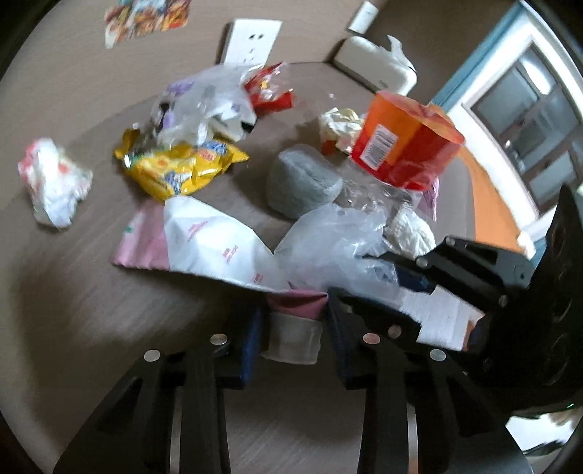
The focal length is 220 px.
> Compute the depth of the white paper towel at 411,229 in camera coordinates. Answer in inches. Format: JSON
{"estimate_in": 6.2}
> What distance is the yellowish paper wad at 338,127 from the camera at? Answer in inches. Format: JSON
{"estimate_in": 6.5}
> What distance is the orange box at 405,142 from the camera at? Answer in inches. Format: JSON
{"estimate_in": 4.5}
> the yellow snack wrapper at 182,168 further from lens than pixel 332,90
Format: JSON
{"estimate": false}
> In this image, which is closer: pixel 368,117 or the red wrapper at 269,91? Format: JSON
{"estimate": "pixel 368,117"}
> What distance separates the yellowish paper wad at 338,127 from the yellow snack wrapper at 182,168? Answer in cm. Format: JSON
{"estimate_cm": 12.6}
